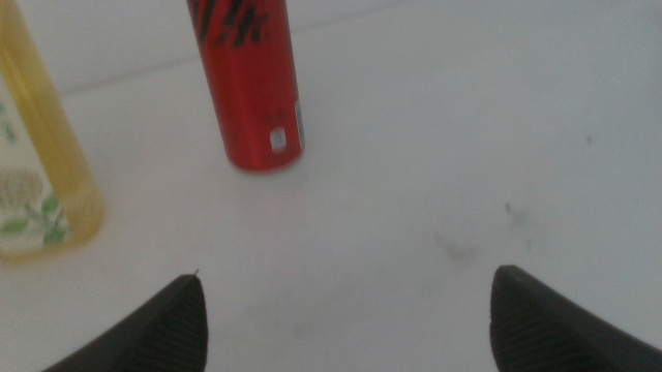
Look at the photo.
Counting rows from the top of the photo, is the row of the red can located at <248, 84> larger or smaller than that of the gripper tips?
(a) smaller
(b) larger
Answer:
(a) smaller
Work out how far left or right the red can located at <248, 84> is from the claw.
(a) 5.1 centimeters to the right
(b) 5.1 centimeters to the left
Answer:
(b) 5.1 centimeters to the left
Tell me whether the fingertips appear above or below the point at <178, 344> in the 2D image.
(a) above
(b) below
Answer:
(a) above
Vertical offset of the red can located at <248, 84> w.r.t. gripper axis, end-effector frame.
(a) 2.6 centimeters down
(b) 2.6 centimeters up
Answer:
(b) 2.6 centimeters up
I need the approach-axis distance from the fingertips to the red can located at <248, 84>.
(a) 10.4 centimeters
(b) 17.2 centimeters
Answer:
(b) 17.2 centimeters
